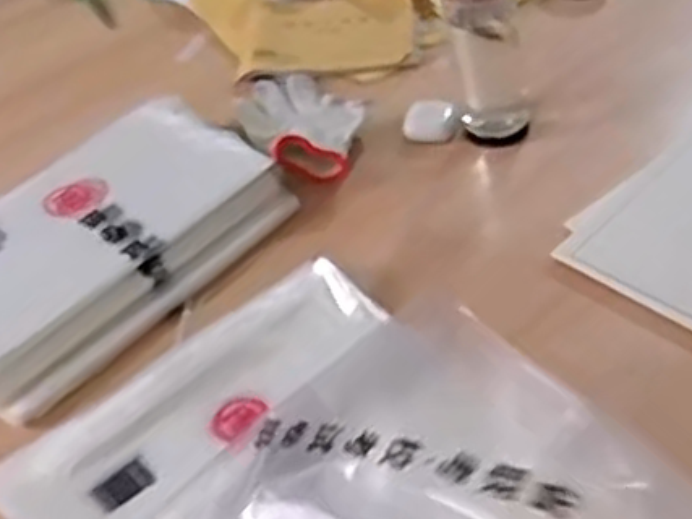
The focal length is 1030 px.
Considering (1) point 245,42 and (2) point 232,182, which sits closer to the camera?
(2) point 232,182

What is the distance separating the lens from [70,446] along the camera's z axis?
80.8cm

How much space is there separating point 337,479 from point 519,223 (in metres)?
0.391

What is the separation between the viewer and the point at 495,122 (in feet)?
3.207

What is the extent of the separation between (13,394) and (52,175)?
228 millimetres

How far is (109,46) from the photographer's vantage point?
125.5cm

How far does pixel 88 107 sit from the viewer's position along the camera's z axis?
3.972 ft

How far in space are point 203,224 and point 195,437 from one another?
0.661 ft

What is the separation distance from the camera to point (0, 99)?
4.101ft

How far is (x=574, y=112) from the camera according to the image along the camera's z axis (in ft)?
3.228

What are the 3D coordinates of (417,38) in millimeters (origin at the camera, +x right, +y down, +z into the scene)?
(78, -240, 1124)

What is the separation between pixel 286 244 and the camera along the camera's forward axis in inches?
36.55

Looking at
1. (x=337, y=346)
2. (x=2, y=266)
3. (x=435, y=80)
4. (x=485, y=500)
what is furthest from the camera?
(x=435, y=80)

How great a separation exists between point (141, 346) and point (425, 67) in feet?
1.333

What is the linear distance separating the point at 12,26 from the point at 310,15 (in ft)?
1.209

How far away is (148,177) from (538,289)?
361 millimetres

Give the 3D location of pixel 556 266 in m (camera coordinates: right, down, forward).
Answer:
(0.171, 0.006, 0.830)

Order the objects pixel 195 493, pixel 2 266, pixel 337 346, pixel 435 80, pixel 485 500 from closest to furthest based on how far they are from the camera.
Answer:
pixel 485 500, pixel 195 493, pixel 337 346, pixel 2 266, pixel 435 80

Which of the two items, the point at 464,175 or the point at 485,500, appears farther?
the point at 464,175

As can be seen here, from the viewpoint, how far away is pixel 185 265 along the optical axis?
904 millimetres

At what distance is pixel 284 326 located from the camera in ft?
2.738

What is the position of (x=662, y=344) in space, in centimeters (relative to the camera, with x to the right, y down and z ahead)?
(23.7, 6.5, 75.4)

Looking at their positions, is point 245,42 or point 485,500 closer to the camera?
point 485,500
